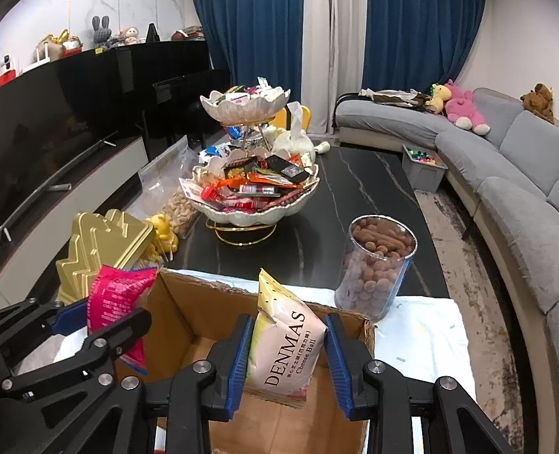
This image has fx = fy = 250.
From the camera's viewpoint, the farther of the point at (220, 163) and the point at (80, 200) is the point at (80, 200).
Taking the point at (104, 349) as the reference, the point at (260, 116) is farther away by 0.38m.
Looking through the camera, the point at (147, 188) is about 0.47m away.
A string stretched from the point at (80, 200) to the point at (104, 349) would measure 1.35m.
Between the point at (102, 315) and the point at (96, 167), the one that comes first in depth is the point at (102, 315).
